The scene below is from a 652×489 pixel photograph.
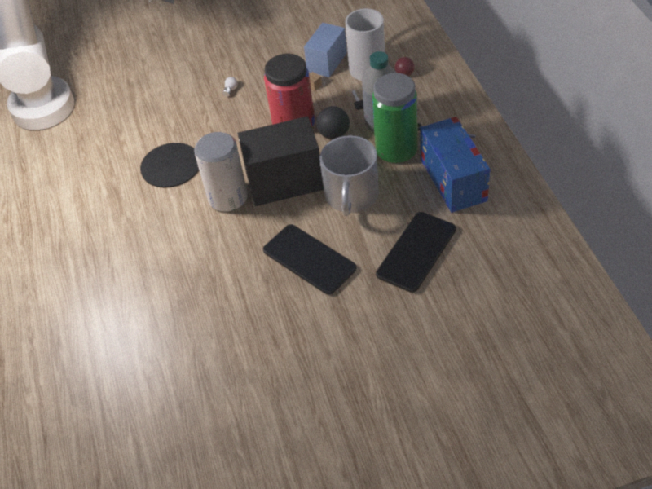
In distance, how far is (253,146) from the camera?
4.700 ft

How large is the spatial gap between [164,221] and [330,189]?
0.28m

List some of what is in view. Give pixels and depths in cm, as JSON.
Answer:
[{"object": "block", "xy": [315, 81], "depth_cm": 163.6}, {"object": "box", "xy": [454, 164], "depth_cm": 140.2}]

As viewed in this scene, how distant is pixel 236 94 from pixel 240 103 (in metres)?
0.03

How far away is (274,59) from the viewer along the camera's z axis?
1.51 metres

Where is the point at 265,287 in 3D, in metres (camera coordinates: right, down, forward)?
(-0.092, 0.065, 1.379)

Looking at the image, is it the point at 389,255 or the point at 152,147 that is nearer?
the point at 389,255

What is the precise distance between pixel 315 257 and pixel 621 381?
474mm

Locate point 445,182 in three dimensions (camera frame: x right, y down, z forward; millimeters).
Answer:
(185, -97, 1418)

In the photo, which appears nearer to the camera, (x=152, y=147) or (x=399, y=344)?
(x=399, y=344)

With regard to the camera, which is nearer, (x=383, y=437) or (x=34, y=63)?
(x=383, y=437)

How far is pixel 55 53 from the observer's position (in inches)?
70.20

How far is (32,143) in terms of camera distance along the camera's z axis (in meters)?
1.63

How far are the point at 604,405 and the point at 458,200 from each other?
389mm

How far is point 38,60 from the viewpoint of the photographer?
154.7cm

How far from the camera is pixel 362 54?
160.7 cm

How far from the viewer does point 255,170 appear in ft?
4.67

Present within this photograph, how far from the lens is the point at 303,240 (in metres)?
1.42
